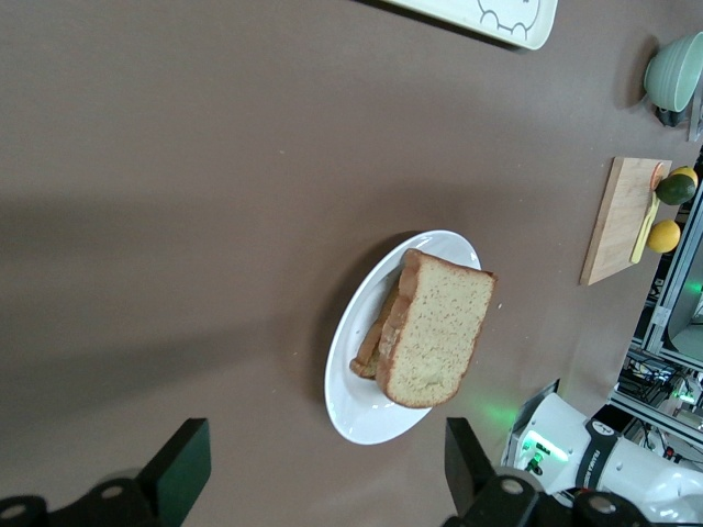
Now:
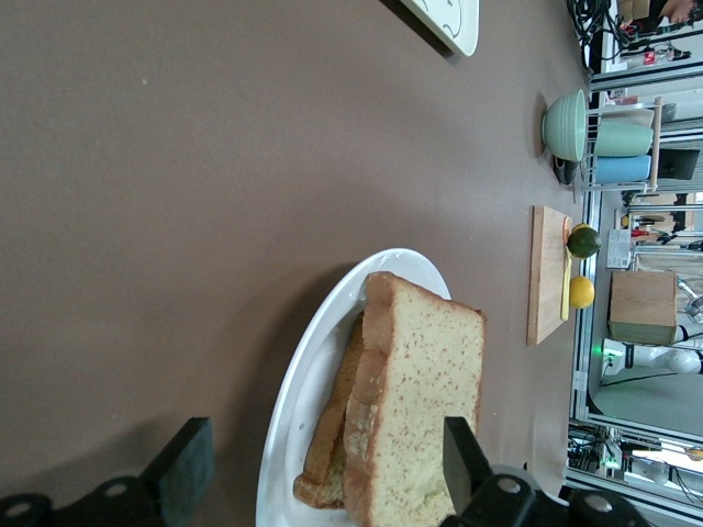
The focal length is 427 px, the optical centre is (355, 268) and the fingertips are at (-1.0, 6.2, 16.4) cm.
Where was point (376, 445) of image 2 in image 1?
[396, 351]
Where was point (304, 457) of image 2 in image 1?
[358, 349]
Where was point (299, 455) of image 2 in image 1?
[354, 347]
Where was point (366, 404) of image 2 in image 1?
[393, 328]
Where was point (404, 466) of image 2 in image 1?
[413, 365]
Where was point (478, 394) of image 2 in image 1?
[479, 329]
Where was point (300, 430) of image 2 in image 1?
[356, 334]
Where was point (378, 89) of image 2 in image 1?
[437, 104]
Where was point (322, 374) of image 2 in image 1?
[374, 303]
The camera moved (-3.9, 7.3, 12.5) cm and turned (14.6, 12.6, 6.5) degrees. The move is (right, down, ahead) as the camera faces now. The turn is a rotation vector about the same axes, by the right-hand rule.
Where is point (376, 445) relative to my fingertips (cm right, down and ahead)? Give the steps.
Match in image 1: (396, 351)
Lens distortion: small
Without the rotation = (396, 351) rotated by (-14.6, -12.6, -6.5) degrees = (317, 473)
Parallax in x = 317 − 376 = -59 px
Pixels from centre = 317 − 355 = -38 px
Depth = (focal length × move right − pixels from centre × move ahead) / parallax = (427 × (-3.9) − (-38) × 12.5) / (-59) = (-1665.3 − (-475)) / (-59) = -1190.3 / (-59) = 20.2 cm
Right of the camera = (x − centre x) × depth / focal length = (376 − 355) × 20.2 / 427 = 1.0 cm
Down from the camera = (y − centre y) × depth / focal length = (445 − 268) × 20.2 / 427 = 8.4 cm
From the fingertips = (right, down, depth) − fingertips = (1.0, 8.4, 20.2) − (-1.0, 6.2, 16.4) = (2.0, 2.2, 3.8) cm
Between the fingers? no
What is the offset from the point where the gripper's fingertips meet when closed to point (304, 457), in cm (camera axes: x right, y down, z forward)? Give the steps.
Match in image 1: (358, 349)
Lens distortion: small
Without the rotation = (358, 349) rotated by (-14.6, -12.6, -6.5) degrees = (275, 478)
Parallax in x = 275 − 304 = -29 px
Pixels from centre = 275 − 355 = -80 px
Depth = (focal length × move right − pixels from centre × move ahead) / parallax = (427 × (-3.9) − (-80) × 12.5) / (-29) = (-1665.3 − (-1000)) / (-29) = -665.3 / (-29) = 22.9 cm
Right of the camera = (x − centre x) × depth / focal length = (304 − 355) × 22.9 / 427 = -2.7 cm
Down from the camera = (y − centre y) × depth / focal length = (457 − 268) × 22.9 / 427 = 10.1 cm
From the fingertips = (right, down, depth) − fingertips = (-2.7, 10.1, 22.9) − (-1.0, 6.2, 16.4) = (-1.7, 3.9, 6.5) cm
Between the fingers? no
